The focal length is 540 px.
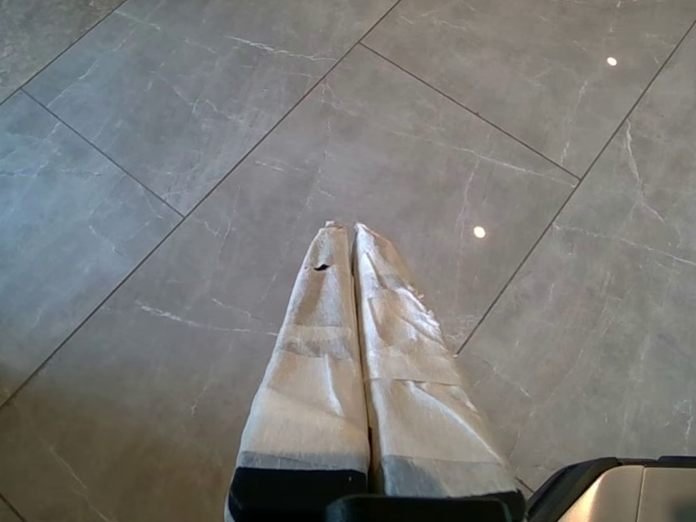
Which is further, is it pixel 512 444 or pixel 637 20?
pixel 637 20

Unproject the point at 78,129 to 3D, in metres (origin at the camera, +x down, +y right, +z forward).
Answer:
(-0.205, -0.420, 0.792)

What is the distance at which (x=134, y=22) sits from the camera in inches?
34.73

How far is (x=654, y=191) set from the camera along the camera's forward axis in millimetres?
821

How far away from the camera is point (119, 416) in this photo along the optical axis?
0.642 m

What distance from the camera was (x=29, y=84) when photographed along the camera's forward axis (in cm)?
81.8

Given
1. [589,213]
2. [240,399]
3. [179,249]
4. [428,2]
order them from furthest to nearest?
[428,2], [589,213], [179,249], [240,399]

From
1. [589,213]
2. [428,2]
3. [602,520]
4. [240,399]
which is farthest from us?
[428,2]

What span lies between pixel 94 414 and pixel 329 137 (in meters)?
0.512

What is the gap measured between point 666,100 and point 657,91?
0.020 m

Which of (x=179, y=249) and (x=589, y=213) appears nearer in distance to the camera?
(x=179, y=249)

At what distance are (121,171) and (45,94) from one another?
0.654 feet

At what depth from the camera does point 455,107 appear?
85.7cm

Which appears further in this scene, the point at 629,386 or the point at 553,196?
the point at 553,196

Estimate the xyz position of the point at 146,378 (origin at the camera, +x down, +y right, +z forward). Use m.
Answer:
(0.152, -0.261, 0.662)

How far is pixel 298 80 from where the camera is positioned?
857 mm

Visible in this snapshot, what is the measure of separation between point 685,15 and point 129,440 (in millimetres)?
1101

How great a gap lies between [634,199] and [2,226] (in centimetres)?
91.6

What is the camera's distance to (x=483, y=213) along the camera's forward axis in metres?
0.789

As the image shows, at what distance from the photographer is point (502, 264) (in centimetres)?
76.1

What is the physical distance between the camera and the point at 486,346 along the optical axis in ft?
2.351

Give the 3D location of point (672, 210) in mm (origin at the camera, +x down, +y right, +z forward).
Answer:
(-72, 463, 811)

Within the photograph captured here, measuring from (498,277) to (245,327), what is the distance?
0.352 metres
